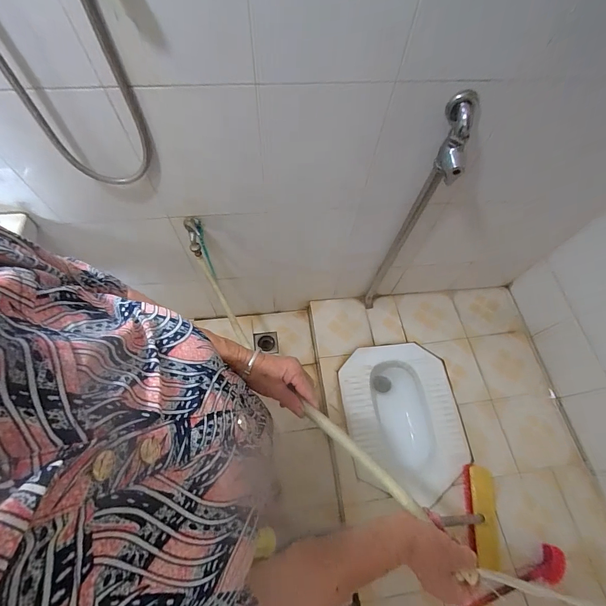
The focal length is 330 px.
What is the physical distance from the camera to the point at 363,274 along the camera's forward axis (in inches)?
52.05

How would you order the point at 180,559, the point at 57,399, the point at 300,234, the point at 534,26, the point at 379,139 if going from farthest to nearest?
1. the point at 300,234
2. the point at 379,139
3. the point at 534,26
4. the point at 180,559
5. the point at 57,399

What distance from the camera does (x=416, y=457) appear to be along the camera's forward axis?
50.19 inches

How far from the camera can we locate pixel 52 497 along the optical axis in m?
0.133

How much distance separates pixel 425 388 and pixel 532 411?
0.422 metres

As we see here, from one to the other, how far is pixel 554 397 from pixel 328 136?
135.0 centimetres

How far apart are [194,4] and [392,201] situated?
28.11 inches

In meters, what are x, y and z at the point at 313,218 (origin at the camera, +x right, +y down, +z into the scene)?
(0.032, -0.271, 1.057)

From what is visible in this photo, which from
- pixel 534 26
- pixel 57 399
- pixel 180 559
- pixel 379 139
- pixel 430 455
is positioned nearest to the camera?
pixel 57 399

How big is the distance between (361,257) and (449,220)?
0.325m

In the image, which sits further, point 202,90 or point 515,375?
point 515,375

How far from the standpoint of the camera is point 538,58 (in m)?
0.656

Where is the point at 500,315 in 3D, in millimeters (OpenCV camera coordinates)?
(912, 59, 1516)

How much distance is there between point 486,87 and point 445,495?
1.242m

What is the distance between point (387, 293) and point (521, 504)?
3.050 feet

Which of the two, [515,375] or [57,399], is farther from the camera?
[515,375]

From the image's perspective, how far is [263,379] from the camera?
46.7 centimetres

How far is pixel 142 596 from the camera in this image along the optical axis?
0.153 meters

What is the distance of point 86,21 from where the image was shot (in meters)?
0.420

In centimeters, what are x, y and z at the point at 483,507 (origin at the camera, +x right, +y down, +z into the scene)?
(61.0, 69.0, 110.6)

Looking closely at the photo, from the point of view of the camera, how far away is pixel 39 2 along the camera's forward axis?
0.400 m

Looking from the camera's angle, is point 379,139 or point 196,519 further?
point 379,139

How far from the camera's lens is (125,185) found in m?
0.713
